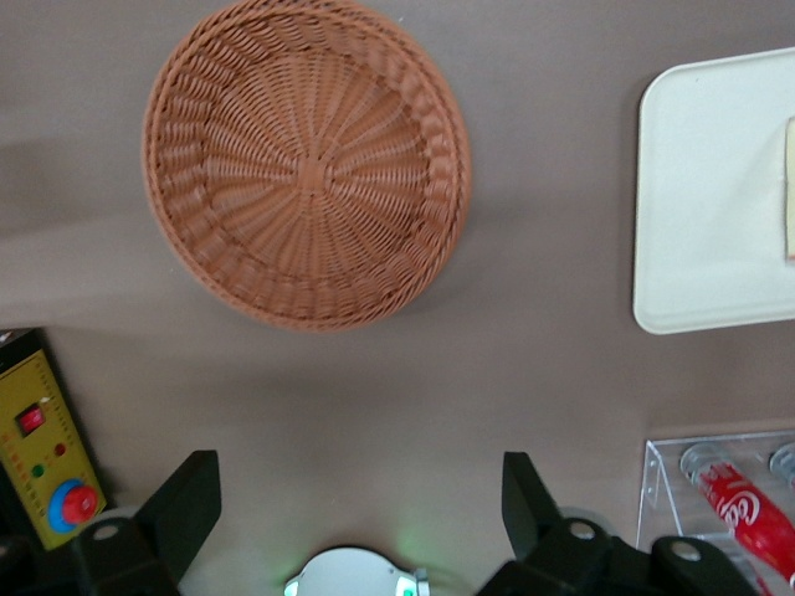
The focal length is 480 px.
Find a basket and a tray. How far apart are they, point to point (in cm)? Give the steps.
Basket: pixel (304, 163), depth ≈ 46.3 cm
Tray: pixel (708, 186), depth ≈ 47.0 cm
Gap in the image plane ≈ 39.5 cm
Depth gap = 47.0 − 46.3 = 0.7 cm
Straight-line distance = √(gap in the image plane² + depth gap²) = √(39.5² + 0.7²) = 39.5 cm
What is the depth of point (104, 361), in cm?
56.7
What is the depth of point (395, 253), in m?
0.485
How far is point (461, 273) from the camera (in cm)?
51.2
